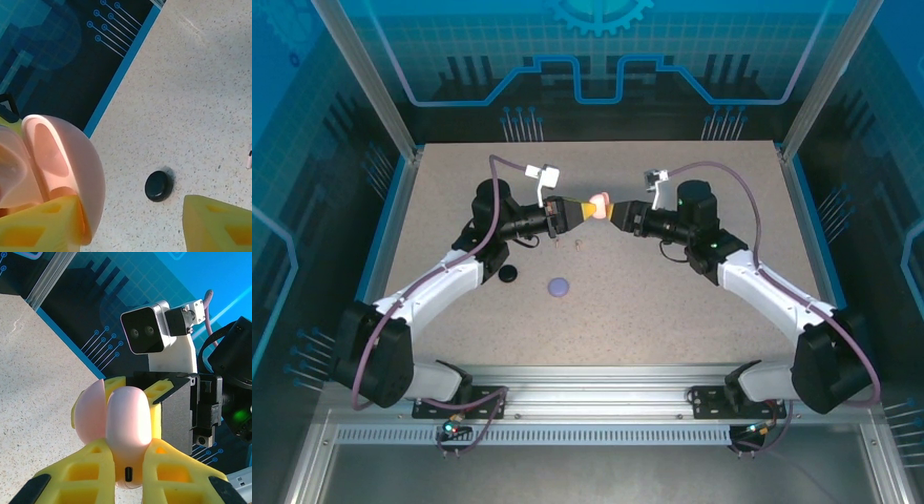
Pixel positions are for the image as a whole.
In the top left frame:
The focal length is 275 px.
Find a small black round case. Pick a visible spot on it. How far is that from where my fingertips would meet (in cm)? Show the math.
Where the fingertips would meet: pixel (132, 208), depth: about 9.3 cm
Small black round case: pixel (158, 185), depth: about 42.2 cm
Ahead = object depth - fingertip depth = 42.2 - 9.3 = 32.9 cm
Right of the fingertips: about 4.5 cm
Down from the fingertips: about 8.8 cm
Total distance = sqrt(ahead^2 + right^2 + down^2) = sqrt(32.9^2 + 4.5^2 + 8.8^2) = 34.4 cm
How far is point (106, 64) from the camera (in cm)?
78.8
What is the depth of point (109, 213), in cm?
50.7
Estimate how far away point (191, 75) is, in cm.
52.1
